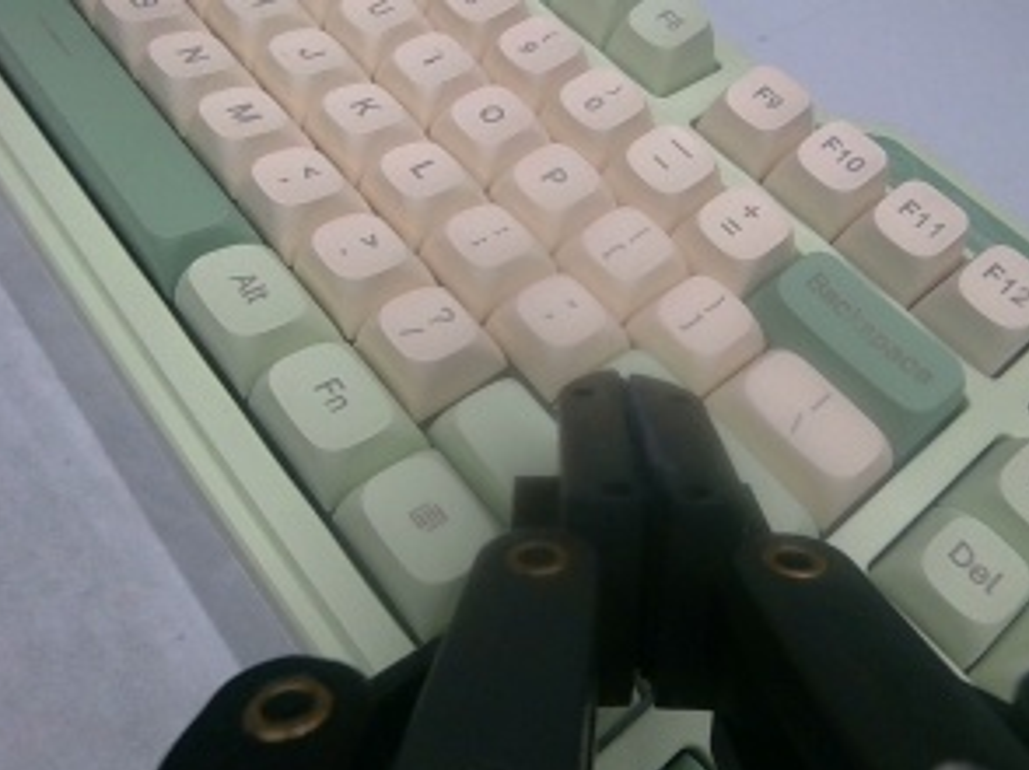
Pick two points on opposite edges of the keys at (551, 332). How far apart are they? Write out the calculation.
Actual size ~ 1.7 cm
Opposite edges: (513, 359), (598, 302)
Size in pixels = sqrt((598 - 513)**2 + (359 - 302)**2) = 102 px
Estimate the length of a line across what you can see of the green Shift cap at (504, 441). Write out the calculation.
Actual size ~ 1.6 cm
Opposite edges: (462, 478), (545, 407)
Size in pixels = sqrt((545 - 462)**2 + (478 - 407)**2) = 109 px
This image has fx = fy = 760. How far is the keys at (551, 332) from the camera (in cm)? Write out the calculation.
Depth = focal length * actual size / size in pixels = 760 * 1.7 / 102 = 12.7 cm
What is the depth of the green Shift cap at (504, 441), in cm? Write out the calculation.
Depth = focal length * actual size / size in pixels = 760 * 1.6 / 109 = 11.2 cm
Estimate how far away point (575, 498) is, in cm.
7.6
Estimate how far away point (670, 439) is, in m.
0.085
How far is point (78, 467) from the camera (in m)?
0.125
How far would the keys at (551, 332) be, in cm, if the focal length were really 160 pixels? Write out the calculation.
Depth = focal length * actual size / size in pixels = 160 * 1.7 / 102 = 2.7 cm
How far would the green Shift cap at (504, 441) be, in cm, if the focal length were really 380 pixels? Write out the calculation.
Depth = focal length * actual size / size in pixels = 380 * 1.6 / 109 = 5.6 cm
